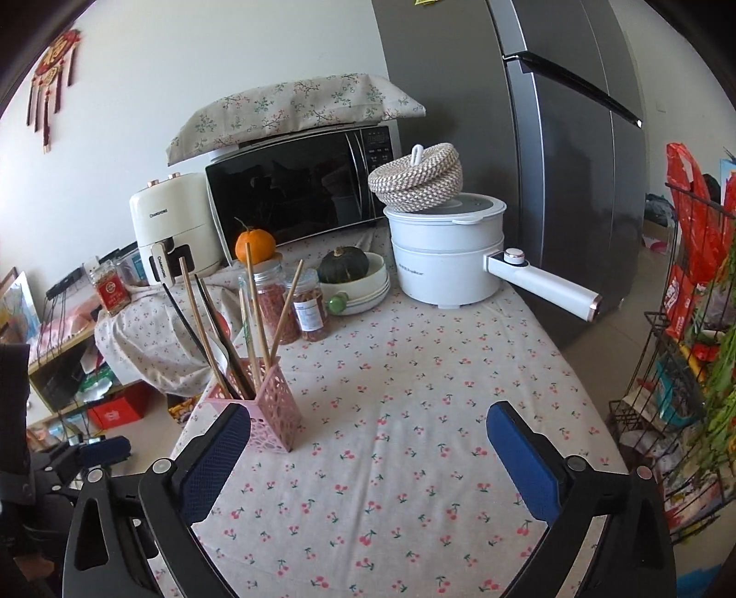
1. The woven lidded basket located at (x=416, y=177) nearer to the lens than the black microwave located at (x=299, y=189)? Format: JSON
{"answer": true}
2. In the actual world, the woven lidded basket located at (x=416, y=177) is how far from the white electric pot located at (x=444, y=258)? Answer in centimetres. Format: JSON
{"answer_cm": 14.0}
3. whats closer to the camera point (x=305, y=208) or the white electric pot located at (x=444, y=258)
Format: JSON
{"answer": "white electric pot located at (x=444, y=258)"}
